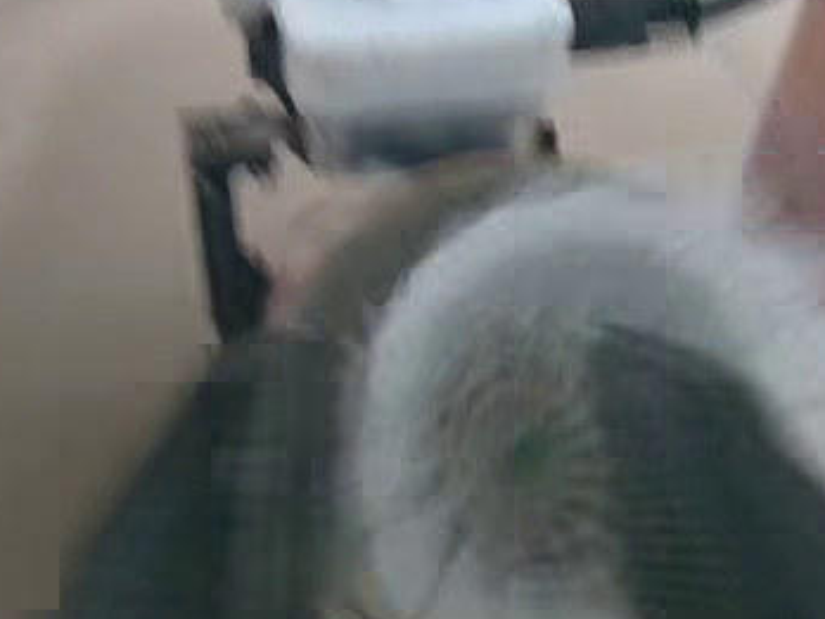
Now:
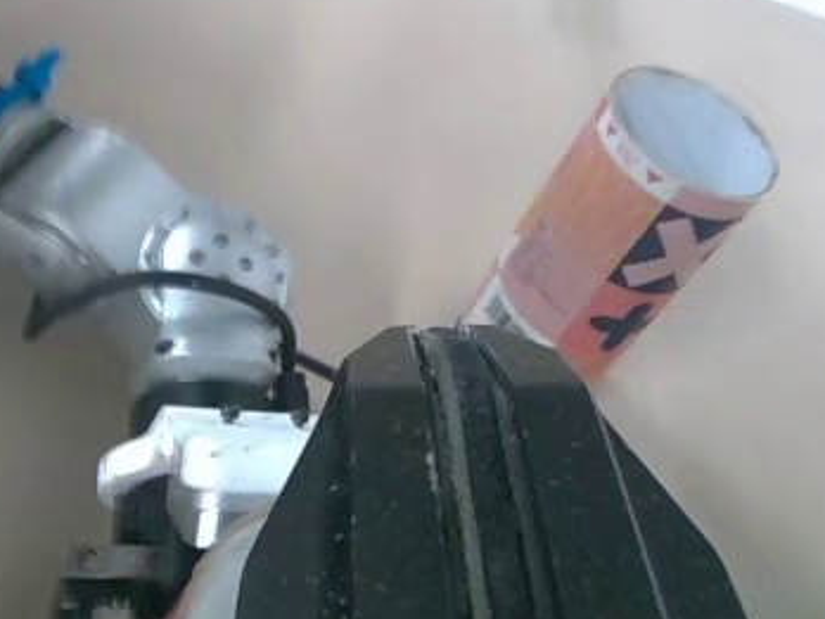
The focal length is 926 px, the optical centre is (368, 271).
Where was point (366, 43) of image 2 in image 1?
hidden
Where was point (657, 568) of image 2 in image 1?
on the gripper
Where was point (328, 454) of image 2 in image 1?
on the gripper
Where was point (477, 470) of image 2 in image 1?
on the gripper
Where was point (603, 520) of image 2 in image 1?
on the gripper
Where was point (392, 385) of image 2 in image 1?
on the gripper
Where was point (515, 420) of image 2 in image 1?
on the gripper
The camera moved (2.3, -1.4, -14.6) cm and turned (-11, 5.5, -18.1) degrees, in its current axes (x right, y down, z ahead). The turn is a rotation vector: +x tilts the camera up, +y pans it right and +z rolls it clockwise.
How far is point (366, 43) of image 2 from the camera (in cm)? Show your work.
In image 1: hidden, so can't triangulate
Depth by eye: about 52.4 cm
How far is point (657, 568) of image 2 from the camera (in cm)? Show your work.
In image 1: it moves with the camera, so can't triangulate
Depth by eye: about 6.3 cm
